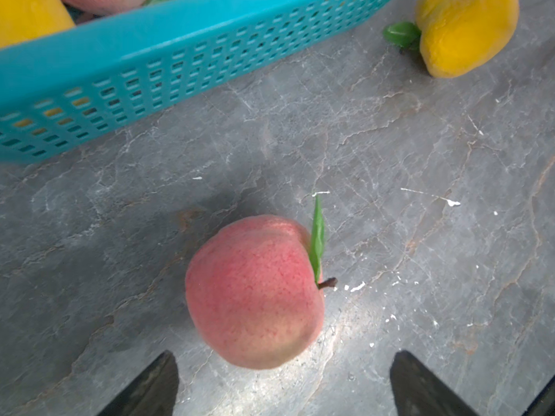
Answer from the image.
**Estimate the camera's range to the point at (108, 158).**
165 mm

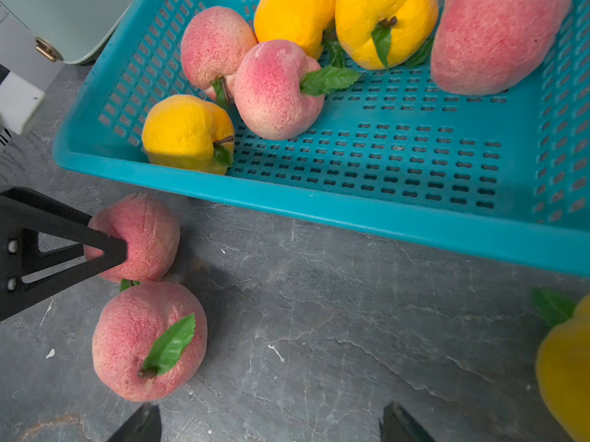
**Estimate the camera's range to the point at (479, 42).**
190 mm

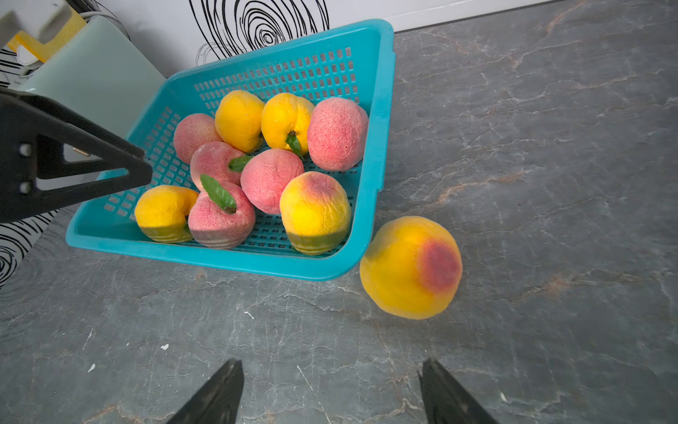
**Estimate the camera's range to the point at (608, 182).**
212 mm

